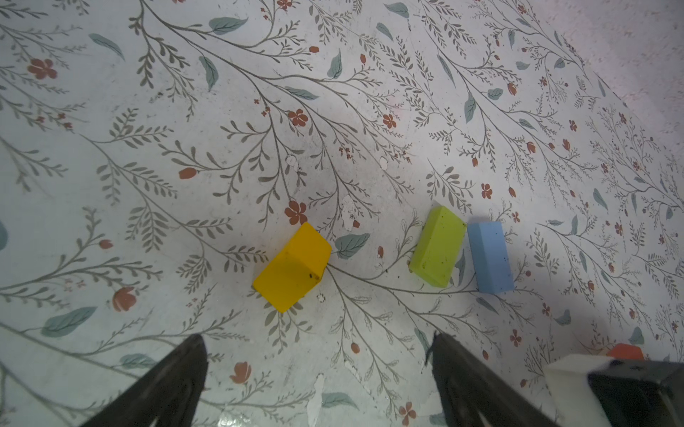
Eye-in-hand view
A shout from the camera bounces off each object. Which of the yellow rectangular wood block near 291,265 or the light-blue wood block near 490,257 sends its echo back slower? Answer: The light-blue wood block.
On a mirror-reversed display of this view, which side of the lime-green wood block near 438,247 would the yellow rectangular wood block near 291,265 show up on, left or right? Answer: Right.
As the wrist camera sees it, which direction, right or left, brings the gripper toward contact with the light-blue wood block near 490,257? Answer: Right.
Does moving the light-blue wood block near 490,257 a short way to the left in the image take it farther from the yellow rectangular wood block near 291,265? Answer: No.
